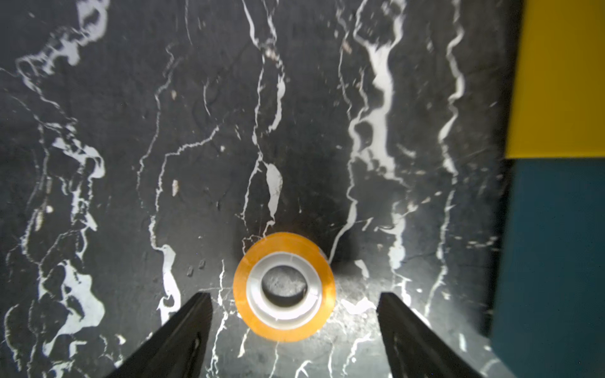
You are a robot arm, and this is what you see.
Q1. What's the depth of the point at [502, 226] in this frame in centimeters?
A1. Its depth is about 11.1 centimeters.

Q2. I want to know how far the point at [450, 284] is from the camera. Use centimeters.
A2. Roughly 11.5 centimeters from the viewpoint.

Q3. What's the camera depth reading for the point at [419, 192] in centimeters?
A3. About 11.1 centimeters.

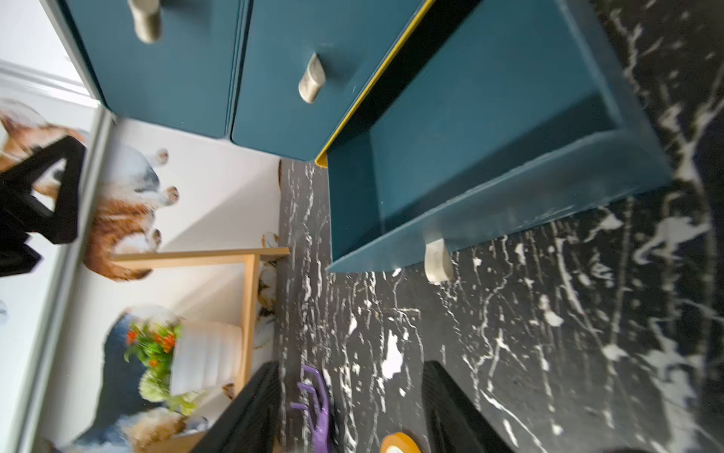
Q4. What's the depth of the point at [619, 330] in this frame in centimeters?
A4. Its depth is about 10.8 centimeters.

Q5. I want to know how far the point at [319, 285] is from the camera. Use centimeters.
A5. Roughly 40.0 centimeters from the viewpoint.

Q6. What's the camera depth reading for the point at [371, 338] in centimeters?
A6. About 26.2 centimeters.

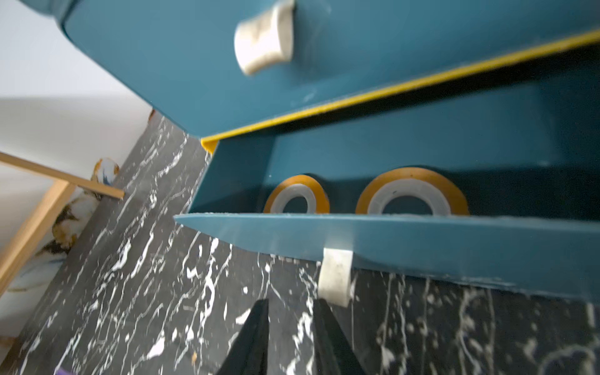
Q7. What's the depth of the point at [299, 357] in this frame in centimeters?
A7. Its depth is about 12.6 centimeters.

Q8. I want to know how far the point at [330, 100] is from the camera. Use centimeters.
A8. Roughly 8.5 centimeters from the viewpoint.

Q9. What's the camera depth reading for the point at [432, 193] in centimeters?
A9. About 11.6 centimeters.

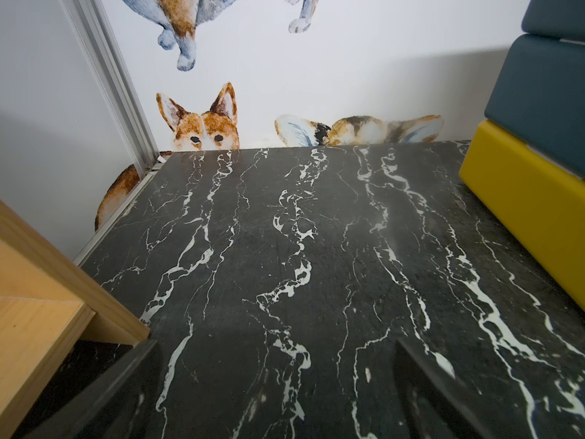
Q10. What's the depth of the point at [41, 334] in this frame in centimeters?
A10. Its depth is about 12.5 centimeters.

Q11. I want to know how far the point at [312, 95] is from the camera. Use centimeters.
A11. Roughly 41.2 centimeters from the viewpoint.

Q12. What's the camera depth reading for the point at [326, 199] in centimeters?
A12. About 32.1 centimeters.

